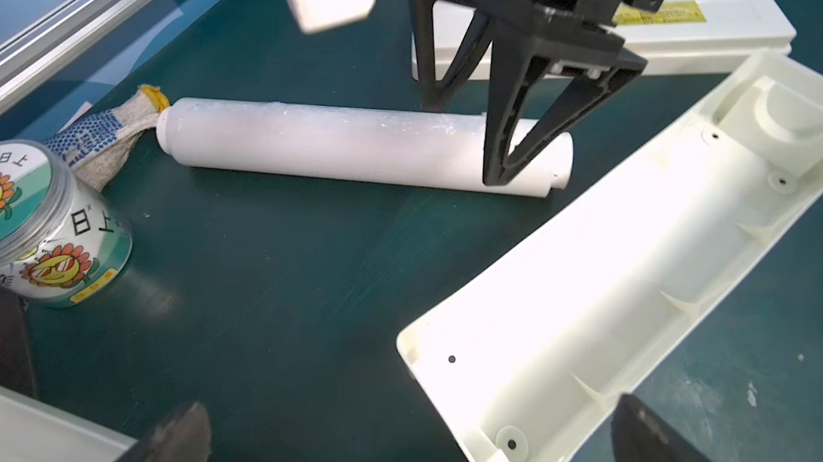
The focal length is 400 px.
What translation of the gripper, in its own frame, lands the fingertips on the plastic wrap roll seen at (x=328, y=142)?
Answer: Left: 57 millimetres, down: 25 millimetres, forward: 206 millimetres.
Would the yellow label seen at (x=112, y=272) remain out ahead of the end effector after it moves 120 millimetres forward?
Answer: Yes.
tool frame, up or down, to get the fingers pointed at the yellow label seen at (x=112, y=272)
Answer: Down.
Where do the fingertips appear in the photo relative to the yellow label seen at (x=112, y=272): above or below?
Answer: Below.
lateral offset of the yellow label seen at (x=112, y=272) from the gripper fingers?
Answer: Left: 216 millimetres.
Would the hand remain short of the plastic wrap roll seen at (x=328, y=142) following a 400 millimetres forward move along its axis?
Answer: No.
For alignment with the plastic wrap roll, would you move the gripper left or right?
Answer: Left.
